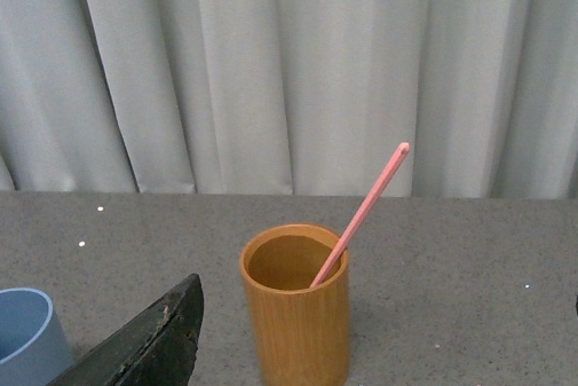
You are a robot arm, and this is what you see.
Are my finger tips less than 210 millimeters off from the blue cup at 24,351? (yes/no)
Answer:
No
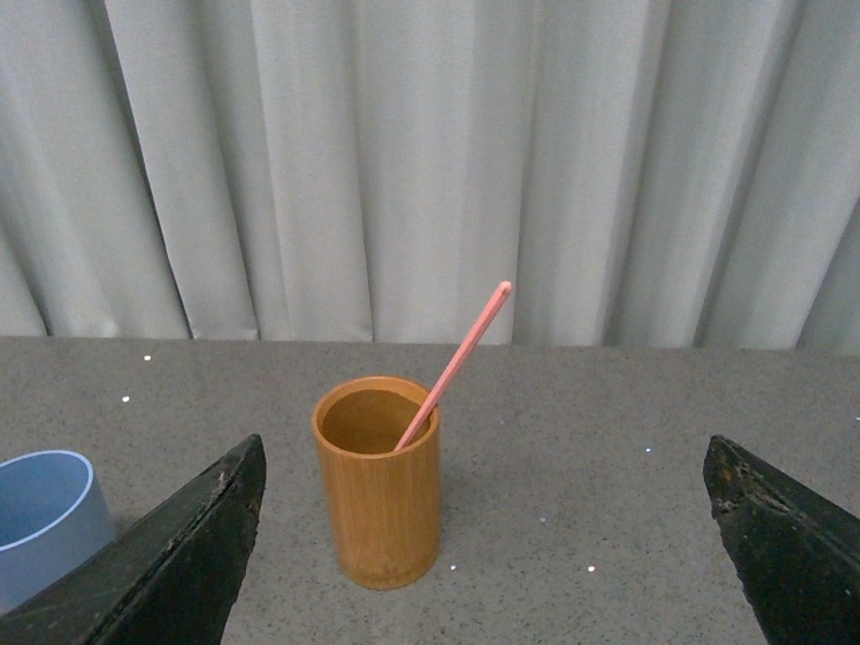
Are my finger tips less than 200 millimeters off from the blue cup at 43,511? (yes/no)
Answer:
No
